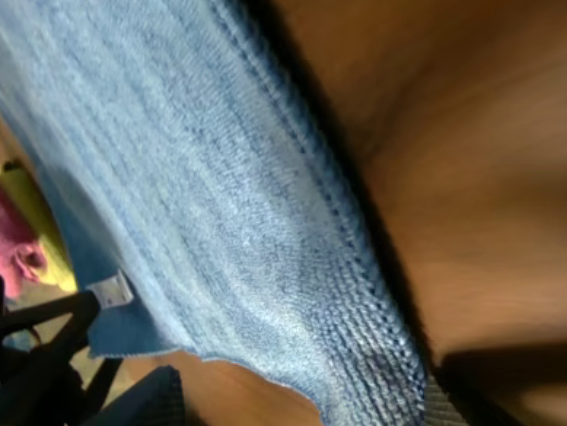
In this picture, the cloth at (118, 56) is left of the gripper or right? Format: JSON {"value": "left"}
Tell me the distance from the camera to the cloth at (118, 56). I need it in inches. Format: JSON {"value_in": 4.8}
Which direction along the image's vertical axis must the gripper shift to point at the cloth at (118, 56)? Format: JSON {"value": "up"}
